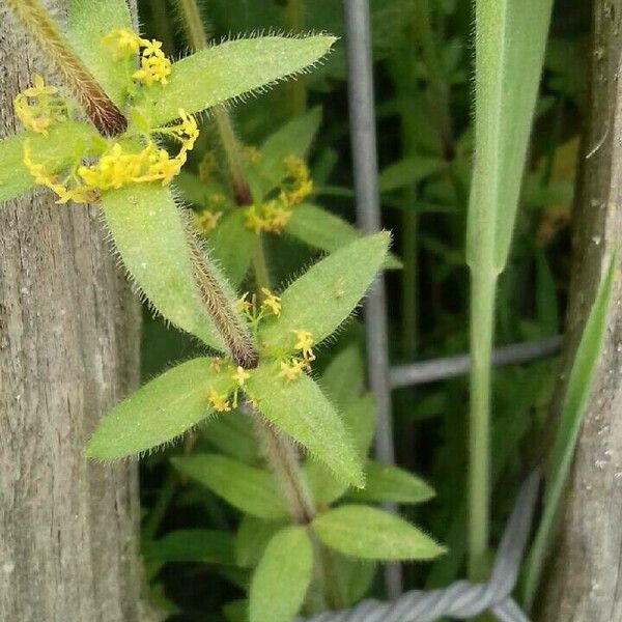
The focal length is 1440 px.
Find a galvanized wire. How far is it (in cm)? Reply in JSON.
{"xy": [463, 363], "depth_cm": 22.5}
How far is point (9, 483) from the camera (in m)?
0.194
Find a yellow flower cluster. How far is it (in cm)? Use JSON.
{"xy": [120, 166], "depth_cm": 15.7}
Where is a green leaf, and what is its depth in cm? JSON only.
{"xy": [571, 423], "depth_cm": 20.2}
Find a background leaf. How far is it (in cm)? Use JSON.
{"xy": [373, 535], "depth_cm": 20.8}
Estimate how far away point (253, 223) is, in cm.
20.4
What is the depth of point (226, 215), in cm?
20.7
